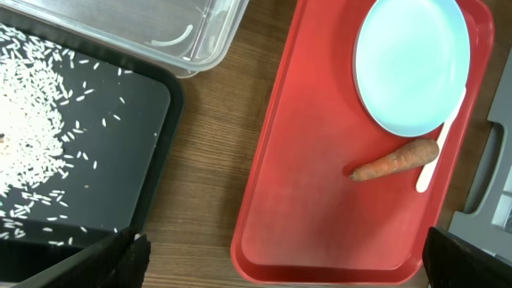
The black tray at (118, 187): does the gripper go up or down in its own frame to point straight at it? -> You'd move down.
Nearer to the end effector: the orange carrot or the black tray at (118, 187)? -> The black tray — that one's closer.
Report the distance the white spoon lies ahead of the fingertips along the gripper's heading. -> The white spoon: 0.267 m.
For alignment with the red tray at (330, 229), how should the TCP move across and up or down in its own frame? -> Shift 0.056 m right and 0.187 m down.
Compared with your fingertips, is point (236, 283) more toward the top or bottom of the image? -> Point (236, 283) is closer to the bottom edge than the fingertips.
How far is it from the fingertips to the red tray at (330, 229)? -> I'd put it at 0.283 m.
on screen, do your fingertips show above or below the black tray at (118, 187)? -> The fingertips appear below the black tray at (118, 187) in the picture.
